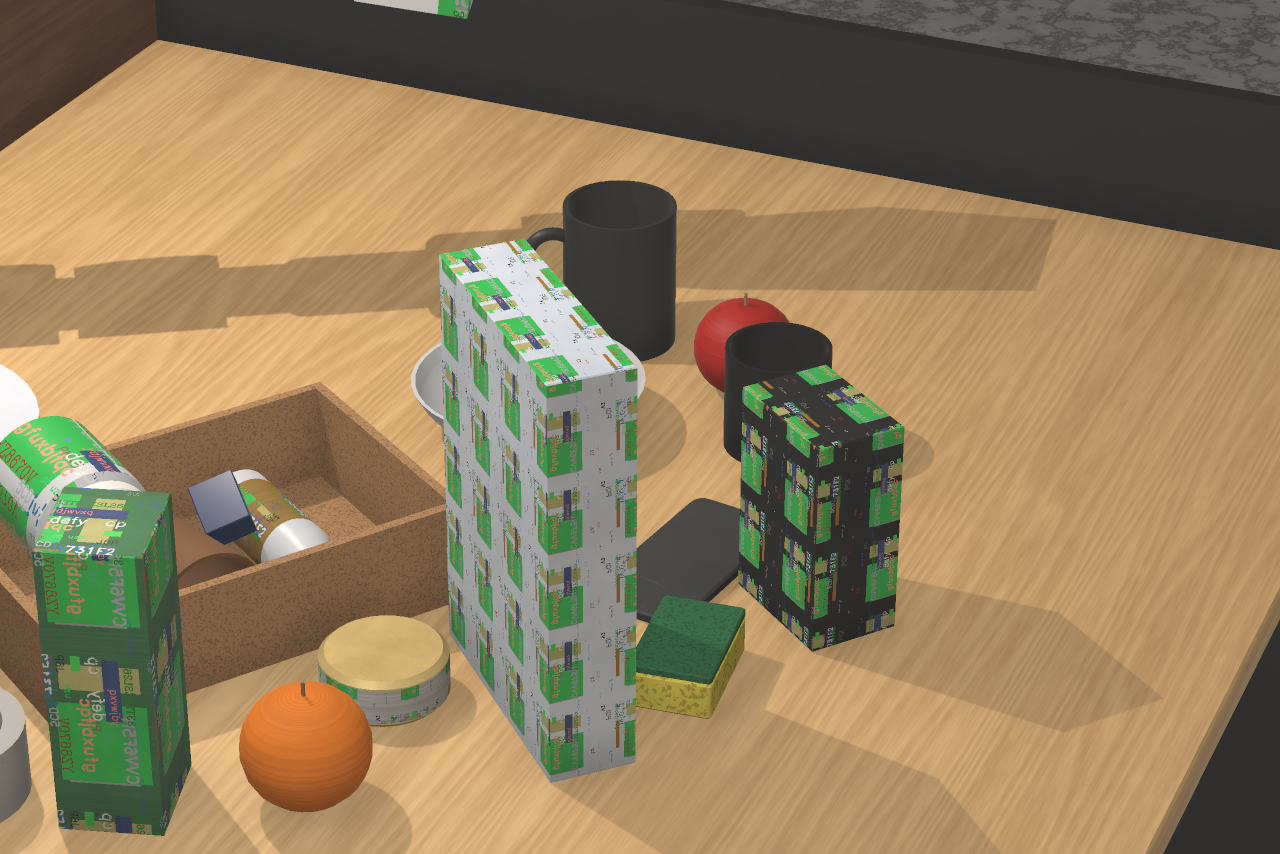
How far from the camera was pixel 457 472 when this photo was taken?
2179 millimetres

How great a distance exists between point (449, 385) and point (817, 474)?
0.243 meters

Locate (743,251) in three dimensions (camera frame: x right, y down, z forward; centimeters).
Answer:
(8.4, -14.3, 276.0)

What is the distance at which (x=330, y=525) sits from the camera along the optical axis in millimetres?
2382

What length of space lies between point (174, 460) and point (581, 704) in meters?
0.416

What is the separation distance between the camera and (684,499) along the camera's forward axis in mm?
2421

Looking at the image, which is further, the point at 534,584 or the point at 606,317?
the point at 606,317

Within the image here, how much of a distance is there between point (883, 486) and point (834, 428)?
5.3 cm

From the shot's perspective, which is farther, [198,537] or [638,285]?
[638,285]

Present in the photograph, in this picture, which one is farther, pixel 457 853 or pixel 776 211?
pixel 776 211

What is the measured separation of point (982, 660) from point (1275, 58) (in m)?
3.145

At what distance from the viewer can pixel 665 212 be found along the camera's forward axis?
2.601 metres

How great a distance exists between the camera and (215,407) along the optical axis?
2.533 metres

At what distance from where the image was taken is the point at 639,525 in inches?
94.08

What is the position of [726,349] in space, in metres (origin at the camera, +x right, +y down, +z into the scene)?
(0.062, -0.056, 2.448)

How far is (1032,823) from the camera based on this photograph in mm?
2088

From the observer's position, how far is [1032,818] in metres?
2.092

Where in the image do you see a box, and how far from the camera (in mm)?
(820, 506), 2196 mm
